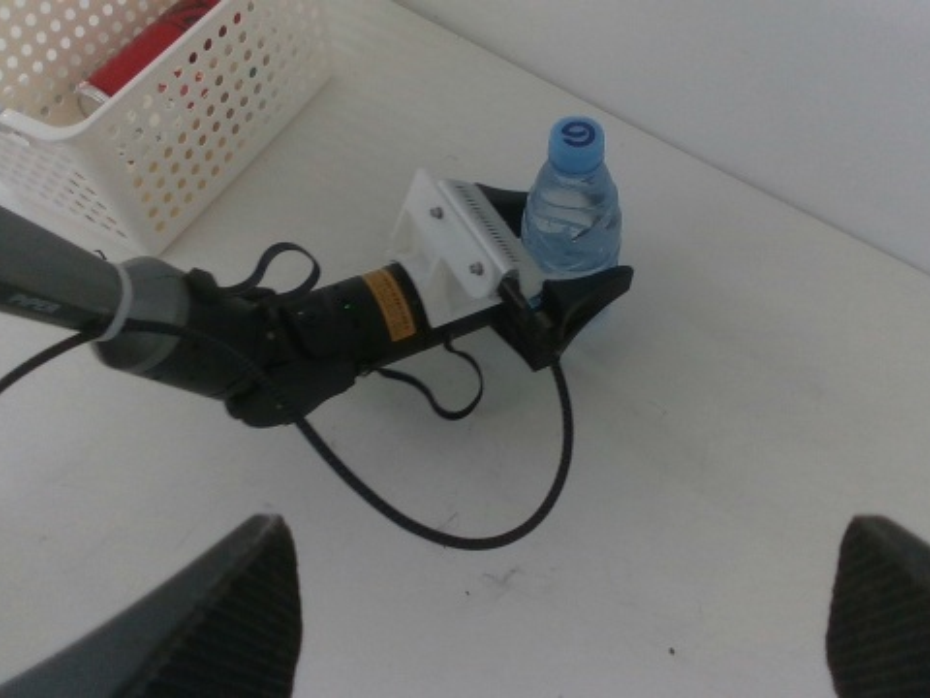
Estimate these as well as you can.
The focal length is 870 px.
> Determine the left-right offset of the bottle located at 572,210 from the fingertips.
About 1.0 inches to the right.
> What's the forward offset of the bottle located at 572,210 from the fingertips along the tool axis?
That'd be 16.5 inches.
